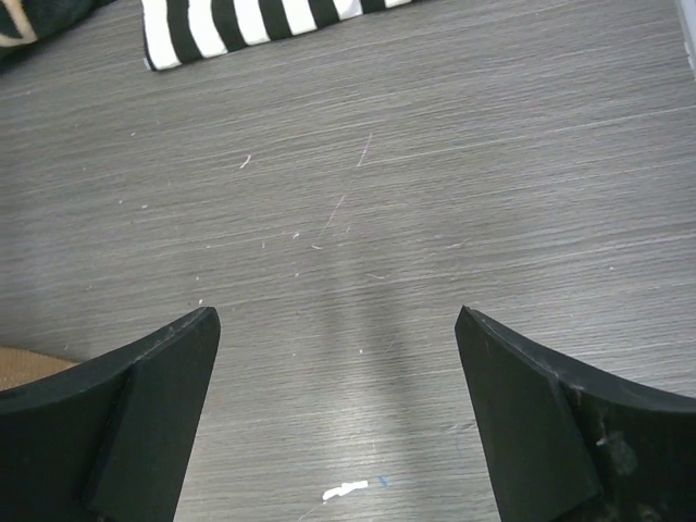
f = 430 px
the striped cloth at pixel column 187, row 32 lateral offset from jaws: 12.0 centimetres to the left
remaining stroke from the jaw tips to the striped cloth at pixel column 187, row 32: 27.3 centimetres
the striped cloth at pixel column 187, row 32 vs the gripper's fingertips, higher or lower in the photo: higher
